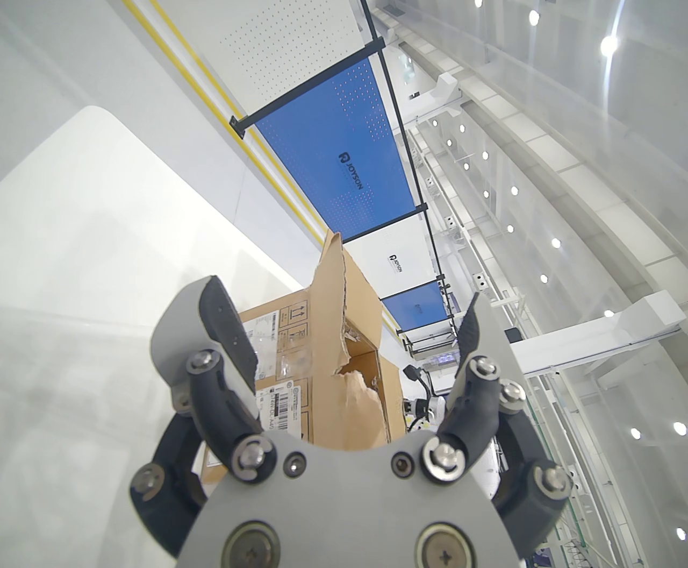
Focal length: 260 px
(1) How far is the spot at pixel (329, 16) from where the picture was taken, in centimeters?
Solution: 144.5 cm.
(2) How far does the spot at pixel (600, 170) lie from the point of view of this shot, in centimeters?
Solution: 647.2 cm.
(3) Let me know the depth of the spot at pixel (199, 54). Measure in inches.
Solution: 62.1 in.
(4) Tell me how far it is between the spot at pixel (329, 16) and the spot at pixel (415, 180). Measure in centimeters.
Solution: 145.8 cm.
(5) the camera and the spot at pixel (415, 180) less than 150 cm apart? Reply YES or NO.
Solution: NO.
